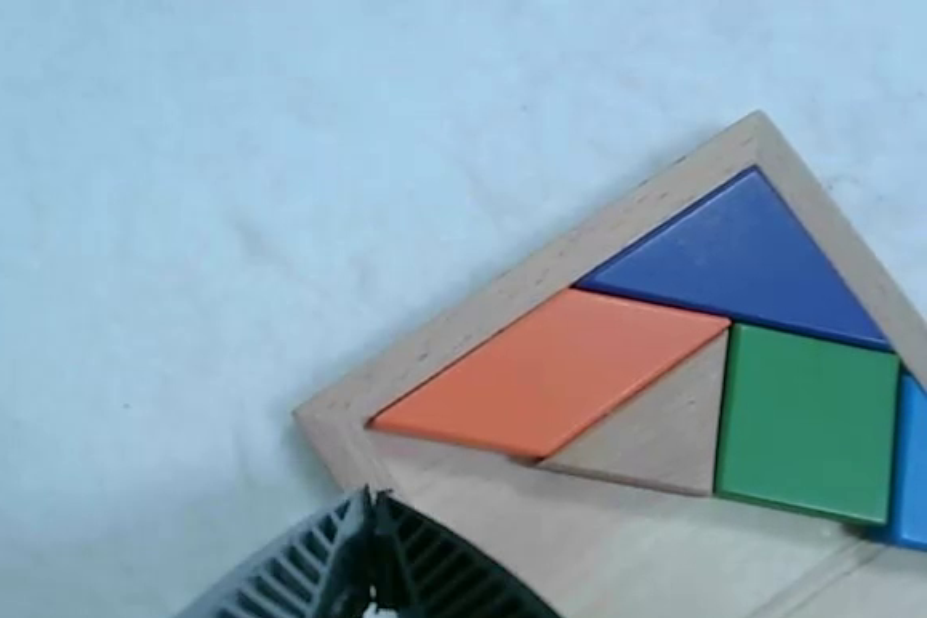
Question: If the picture were mirrored top-to-bottom, would the blue triangle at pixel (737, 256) then sit nearer the bottom edge than the green square?
Answer: yes

Question: From which side should air be blown at the green square to move it away from the photo's middle, left or right?
Answer: left

Question: To tow the green square toward the nearer side edge of the picture, do you pull it right?
Answer: yes

Question: Which side edge of the frame is the blue triangle closest to: left or right?
Answer: right

Question: Which vertical rule-of-thirds line is the blue triangle farther from: right or left?
Answer: left

